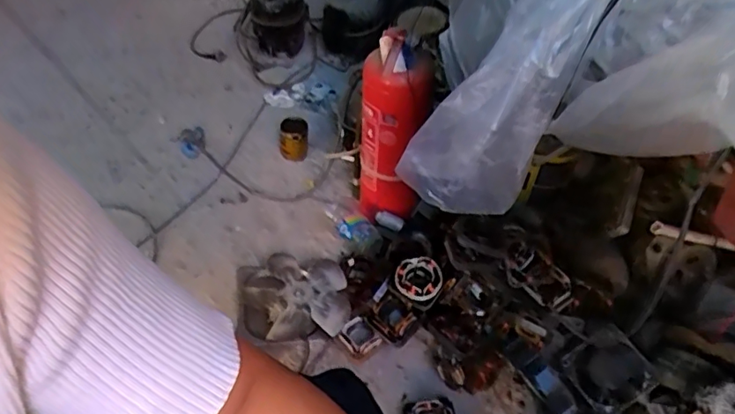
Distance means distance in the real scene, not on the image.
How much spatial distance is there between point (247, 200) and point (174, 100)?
433 mm

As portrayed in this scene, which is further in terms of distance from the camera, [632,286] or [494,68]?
[632,286]

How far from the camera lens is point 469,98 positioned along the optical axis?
0.582m

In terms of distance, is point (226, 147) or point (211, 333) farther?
point (226, 147)

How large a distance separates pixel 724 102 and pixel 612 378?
2.053ft

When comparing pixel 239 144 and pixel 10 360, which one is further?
pixel 239 144

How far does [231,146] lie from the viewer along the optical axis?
1.334 m

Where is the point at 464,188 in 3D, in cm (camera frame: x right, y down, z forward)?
(10.9, -2.0, 61.3)

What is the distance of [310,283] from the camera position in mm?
968

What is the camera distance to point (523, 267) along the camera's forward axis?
936mm

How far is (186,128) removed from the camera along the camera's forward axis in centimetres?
133.2

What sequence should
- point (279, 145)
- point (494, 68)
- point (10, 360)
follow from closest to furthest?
point (10, 360)
point (494, 68)
point (279, 145)

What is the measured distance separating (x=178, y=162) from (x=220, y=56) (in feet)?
1.357

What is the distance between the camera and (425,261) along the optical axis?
93.2cm

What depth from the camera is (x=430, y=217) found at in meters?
1.086

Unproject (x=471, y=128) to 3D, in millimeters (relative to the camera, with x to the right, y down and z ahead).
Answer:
(108, -82, 566)

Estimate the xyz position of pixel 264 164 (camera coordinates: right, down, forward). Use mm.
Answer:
(-247, -103, 1316)

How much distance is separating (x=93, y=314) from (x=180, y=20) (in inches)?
65.25

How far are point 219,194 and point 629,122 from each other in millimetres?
929

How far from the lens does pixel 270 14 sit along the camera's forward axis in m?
1.455

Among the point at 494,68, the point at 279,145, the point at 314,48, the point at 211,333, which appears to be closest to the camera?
the point at 211,333

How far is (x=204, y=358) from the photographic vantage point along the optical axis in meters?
0.306

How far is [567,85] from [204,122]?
3.433 feet
